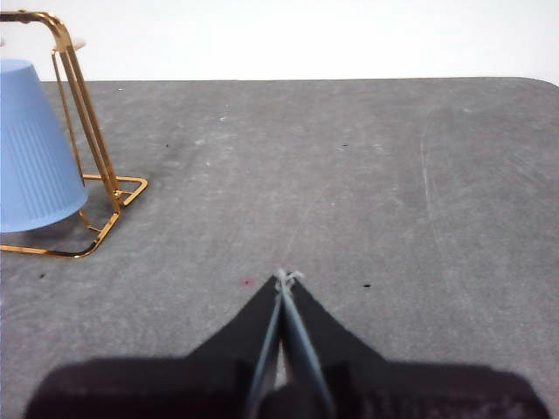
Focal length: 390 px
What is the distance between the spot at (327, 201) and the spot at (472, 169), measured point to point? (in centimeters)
17.2 cm
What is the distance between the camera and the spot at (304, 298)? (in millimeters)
109 mm
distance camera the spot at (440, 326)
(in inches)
10.2 in
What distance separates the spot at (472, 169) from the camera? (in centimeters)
42.8 cm
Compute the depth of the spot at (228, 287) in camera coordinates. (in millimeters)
291 mm
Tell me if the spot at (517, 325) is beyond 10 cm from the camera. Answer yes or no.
yes
